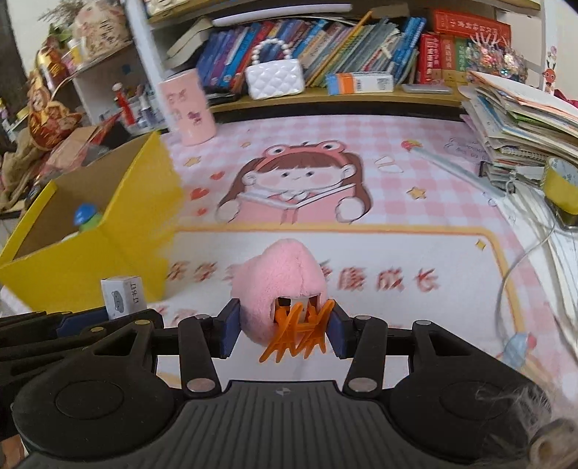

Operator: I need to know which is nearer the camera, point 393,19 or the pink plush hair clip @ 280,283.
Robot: the pink plush hair clip @ 280,283
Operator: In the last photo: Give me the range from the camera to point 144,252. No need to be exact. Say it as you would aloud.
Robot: twenty-six centimetres
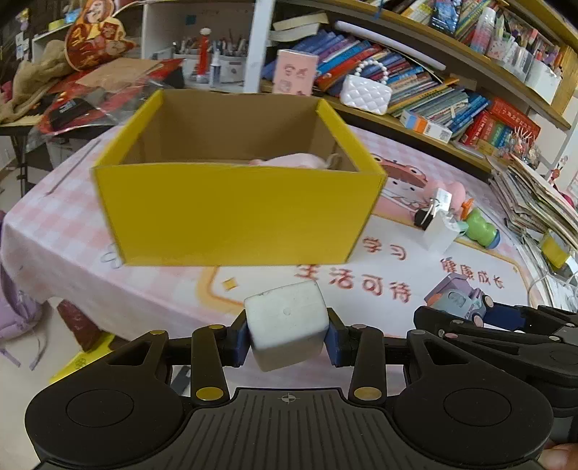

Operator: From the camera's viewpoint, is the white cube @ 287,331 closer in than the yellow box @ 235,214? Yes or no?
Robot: yes
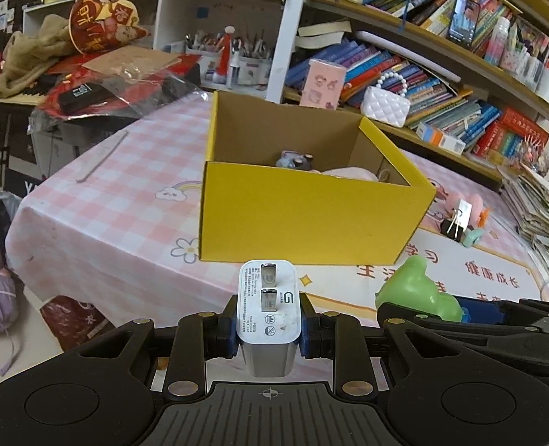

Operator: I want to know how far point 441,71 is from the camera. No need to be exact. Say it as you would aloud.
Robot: sixty-four centimetres
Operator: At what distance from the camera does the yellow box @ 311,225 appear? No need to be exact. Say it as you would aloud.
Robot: twenty-nine centimetres
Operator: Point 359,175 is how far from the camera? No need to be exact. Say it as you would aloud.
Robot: thirty-five centimetres
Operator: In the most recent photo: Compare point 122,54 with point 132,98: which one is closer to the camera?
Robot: point 132,98
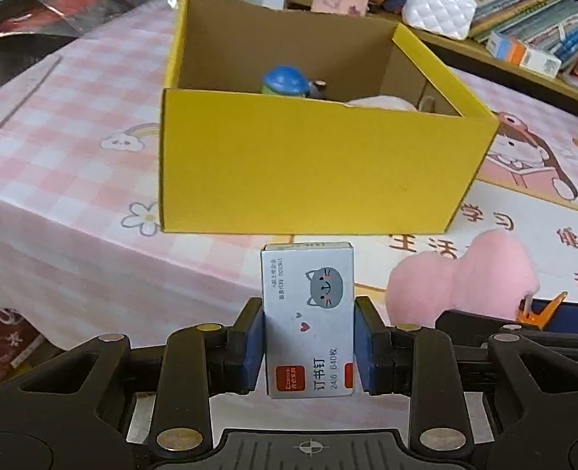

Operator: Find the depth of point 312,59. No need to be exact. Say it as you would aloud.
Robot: forty-six centimetres
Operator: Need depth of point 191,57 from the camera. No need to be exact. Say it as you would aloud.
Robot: forty-four centimetres
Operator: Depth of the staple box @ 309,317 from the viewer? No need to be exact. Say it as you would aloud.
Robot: fourteen centimetres
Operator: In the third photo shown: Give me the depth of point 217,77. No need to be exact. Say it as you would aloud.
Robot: eighty-two centimetres
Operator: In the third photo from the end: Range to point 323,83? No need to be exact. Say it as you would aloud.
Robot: sixty-three centimetres
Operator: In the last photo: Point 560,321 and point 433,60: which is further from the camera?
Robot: point 433,60
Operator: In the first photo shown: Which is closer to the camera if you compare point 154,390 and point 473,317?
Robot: point 154,390
